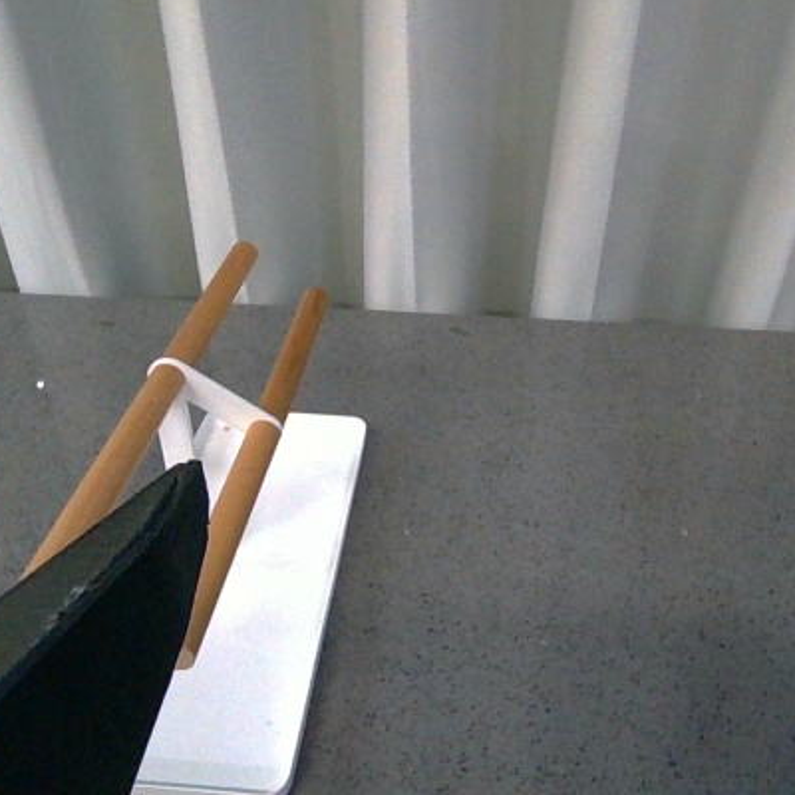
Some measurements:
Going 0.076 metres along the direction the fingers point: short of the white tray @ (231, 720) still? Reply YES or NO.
YES
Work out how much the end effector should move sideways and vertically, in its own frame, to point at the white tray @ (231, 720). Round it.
Go 11 centimetres to the left and 27 centimetres down.
